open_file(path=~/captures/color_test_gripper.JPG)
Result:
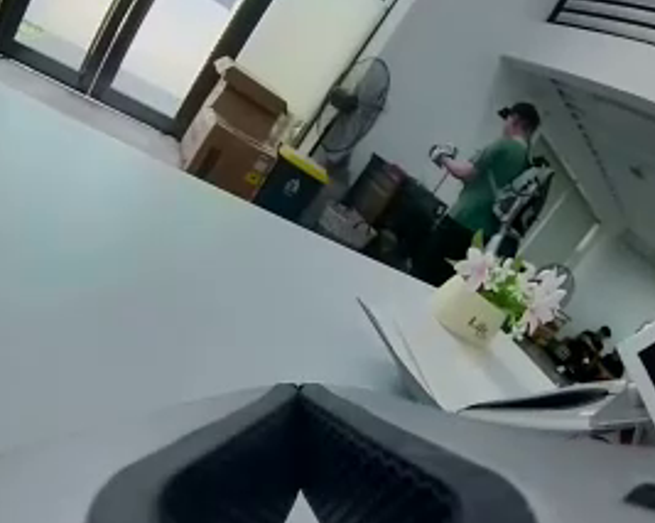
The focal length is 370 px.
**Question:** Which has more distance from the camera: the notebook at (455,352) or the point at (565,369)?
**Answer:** The point at (565,369).

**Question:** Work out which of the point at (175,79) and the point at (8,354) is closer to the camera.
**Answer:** The point at (8,354).

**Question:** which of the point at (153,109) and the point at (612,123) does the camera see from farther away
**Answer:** The point at (612,123).

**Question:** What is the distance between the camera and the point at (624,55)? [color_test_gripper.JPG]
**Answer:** 2.20 m.

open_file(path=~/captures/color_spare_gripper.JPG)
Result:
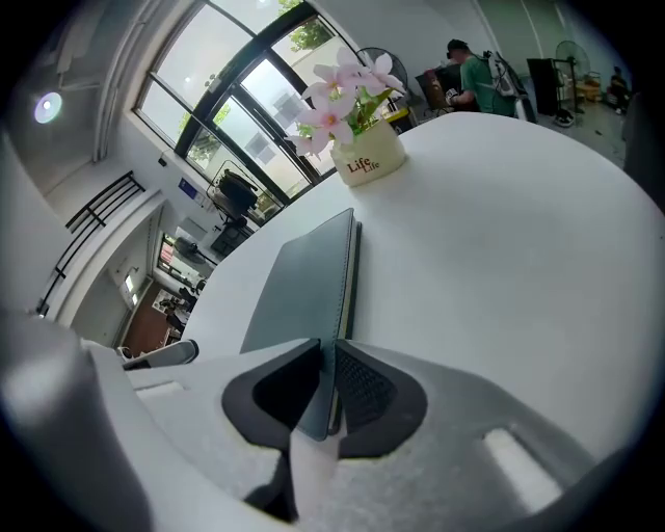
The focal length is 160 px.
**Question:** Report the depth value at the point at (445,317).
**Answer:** 0.09 m.

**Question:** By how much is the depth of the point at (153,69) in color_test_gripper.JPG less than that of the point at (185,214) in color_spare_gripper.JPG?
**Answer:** 0.57 m.

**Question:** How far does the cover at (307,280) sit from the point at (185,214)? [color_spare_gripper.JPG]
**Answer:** 4.58 m.

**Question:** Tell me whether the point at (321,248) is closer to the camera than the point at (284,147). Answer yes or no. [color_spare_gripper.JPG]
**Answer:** Yes.

